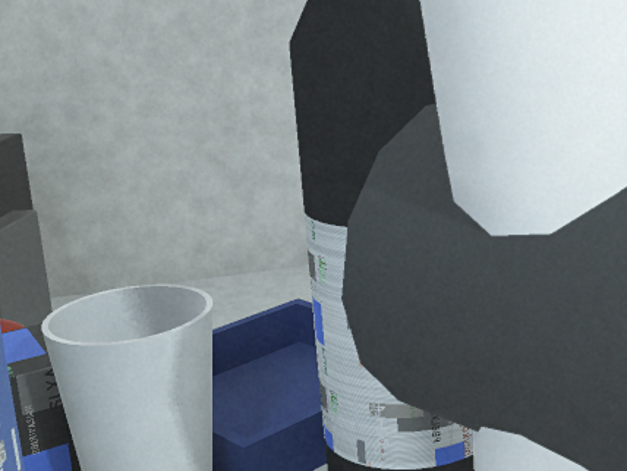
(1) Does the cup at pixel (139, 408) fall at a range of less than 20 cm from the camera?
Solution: No.
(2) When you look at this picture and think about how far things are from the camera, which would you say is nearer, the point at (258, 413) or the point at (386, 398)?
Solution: The point at (386, 398).
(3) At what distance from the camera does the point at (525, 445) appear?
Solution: 29.8 cm.
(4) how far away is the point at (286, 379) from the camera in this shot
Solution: 67.7 cm.
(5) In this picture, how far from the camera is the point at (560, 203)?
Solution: 26.4 cm.
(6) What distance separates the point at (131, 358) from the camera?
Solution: 47.2 cm.
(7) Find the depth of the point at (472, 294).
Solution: 28.5 cm.
